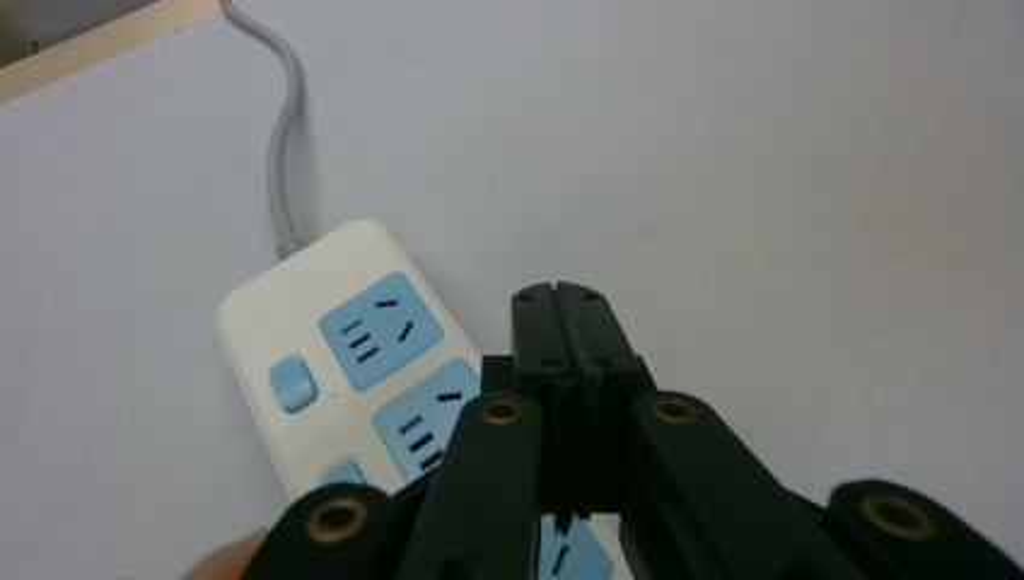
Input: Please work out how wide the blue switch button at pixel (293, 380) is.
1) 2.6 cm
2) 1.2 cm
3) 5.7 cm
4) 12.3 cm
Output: 2
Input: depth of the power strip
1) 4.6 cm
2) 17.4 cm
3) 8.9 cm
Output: 2
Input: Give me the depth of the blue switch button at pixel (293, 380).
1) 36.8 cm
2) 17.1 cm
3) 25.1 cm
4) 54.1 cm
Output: 2
